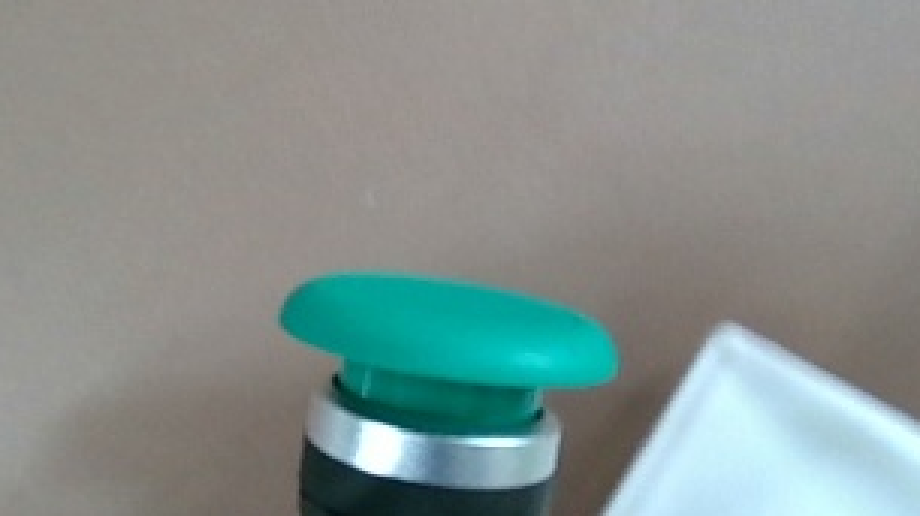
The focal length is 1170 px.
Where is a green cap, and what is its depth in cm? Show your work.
Position in the image: (447, 357)
Edge pixels: (290, 333), (607, 379)
Span in pixels = sqrt((607 - 290)**2 + (379 - 333)**2) = 320 px
Real span ~ 3.7 cm
Distance = focal length * real span / span in pixels = 1170 * 3.7 / 320 = 13.5 cm
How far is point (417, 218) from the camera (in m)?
0.322
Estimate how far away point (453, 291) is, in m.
0.137
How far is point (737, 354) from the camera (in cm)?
23.7
